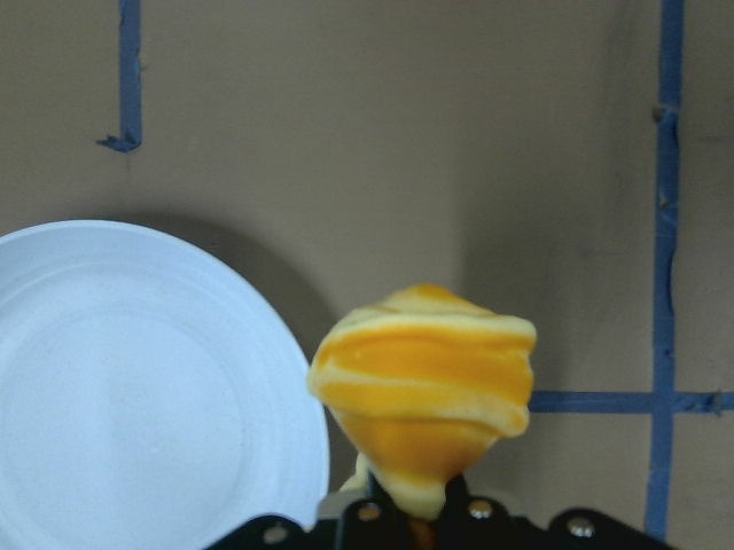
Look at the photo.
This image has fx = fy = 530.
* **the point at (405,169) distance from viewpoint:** 242 mm
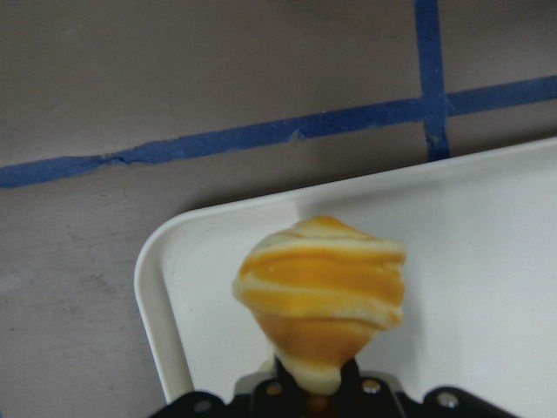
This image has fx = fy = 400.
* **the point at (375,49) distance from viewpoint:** 172 mm
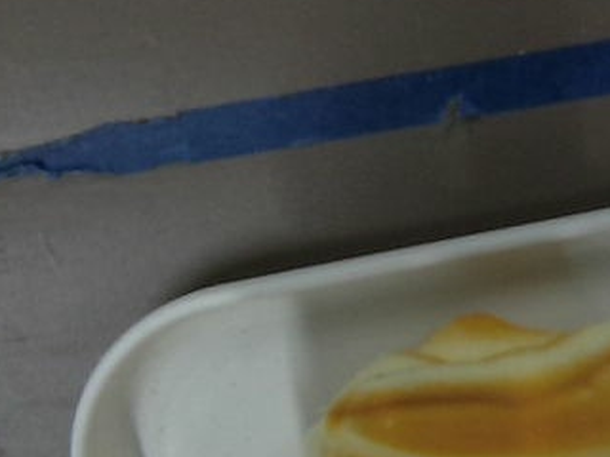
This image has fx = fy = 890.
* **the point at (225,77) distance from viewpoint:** 166 mm
